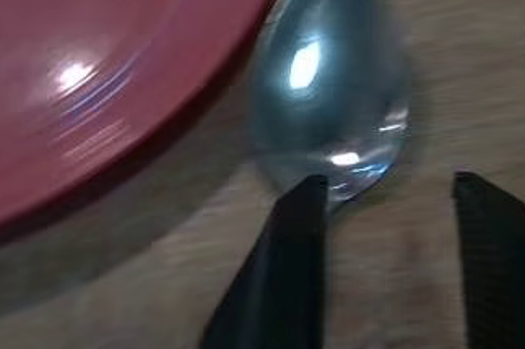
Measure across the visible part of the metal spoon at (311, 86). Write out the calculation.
Real span ~ 3.8 cm
Endpoints: (251, 86), (408, 86)
Apparent span = 408 - 251 = 157 px
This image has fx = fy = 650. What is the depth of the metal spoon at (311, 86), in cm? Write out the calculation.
Distance = focal length * real span / apparent span = 650 * 3.8 / 157 = 15.7 cm
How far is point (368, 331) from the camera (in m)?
0.135
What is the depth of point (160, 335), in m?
0.140
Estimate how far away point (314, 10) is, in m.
0.150
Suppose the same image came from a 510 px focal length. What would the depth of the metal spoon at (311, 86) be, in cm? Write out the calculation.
Distance = focal length * real span / apparent span = 510 * 3.8 / 157 = 12.3 cm
